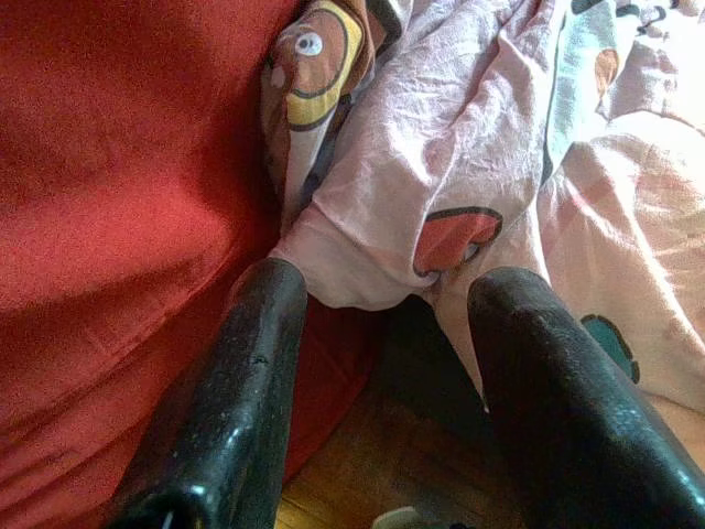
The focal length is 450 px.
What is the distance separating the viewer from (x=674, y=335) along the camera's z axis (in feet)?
0.808

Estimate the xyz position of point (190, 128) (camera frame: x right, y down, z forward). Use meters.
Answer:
(-0.063, -0.053, 0.174)

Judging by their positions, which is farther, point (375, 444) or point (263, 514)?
point (375, 444)

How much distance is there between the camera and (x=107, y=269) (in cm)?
15.1

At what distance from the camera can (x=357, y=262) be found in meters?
0.242

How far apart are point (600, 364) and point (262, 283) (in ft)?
0.198

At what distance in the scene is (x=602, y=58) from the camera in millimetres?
268

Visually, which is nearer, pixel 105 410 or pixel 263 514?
pixel 263 514

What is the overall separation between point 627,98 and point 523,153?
11.7cm

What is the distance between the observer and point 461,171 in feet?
0.758

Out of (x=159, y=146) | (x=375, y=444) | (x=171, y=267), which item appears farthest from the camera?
(x=375, y=444)

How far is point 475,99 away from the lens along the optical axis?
0.235 metres

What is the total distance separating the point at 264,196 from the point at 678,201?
24.0 cm

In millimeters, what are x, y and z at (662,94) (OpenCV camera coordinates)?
(208, -114, 293)

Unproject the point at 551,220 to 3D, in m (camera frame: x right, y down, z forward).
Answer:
(0.121, -0.026, 0.267)

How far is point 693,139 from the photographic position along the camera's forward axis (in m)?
0.275

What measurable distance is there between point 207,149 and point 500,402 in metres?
0.156

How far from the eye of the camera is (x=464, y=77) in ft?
0.784

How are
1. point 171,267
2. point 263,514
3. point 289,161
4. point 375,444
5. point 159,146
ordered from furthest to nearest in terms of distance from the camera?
point 375,444, point 289,161, point 171,267, point 159,146, point 263,514

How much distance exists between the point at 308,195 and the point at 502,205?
0.351 feet

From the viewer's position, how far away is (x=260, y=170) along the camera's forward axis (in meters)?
0.232

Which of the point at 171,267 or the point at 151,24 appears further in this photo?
the point at 171,267

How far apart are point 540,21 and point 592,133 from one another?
77 mm
